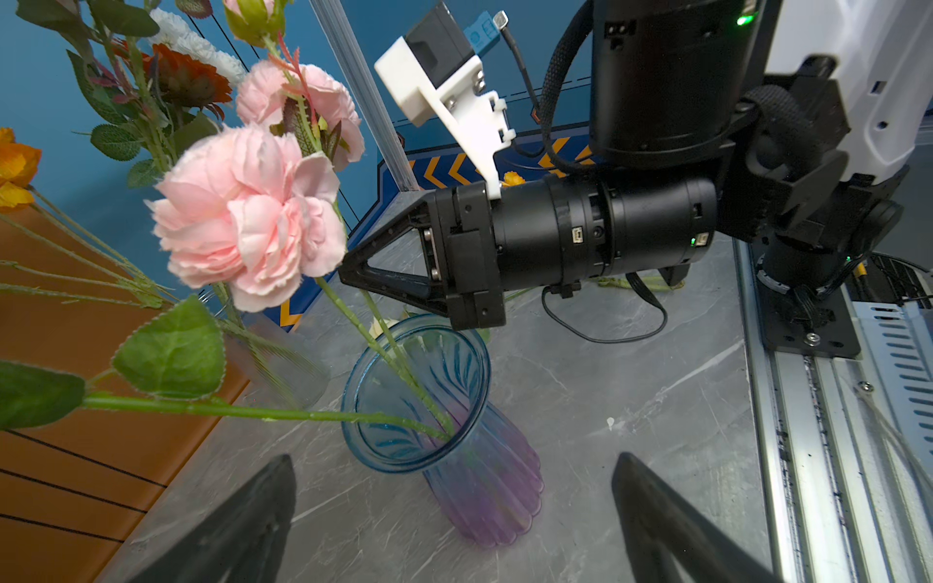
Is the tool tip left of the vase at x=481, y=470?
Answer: yes
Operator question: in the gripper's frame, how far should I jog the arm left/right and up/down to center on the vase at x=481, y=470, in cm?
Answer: 2.2 centimeters right and 13.5 centimeters down
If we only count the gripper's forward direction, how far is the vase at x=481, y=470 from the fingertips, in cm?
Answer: ~9.8 centimeters
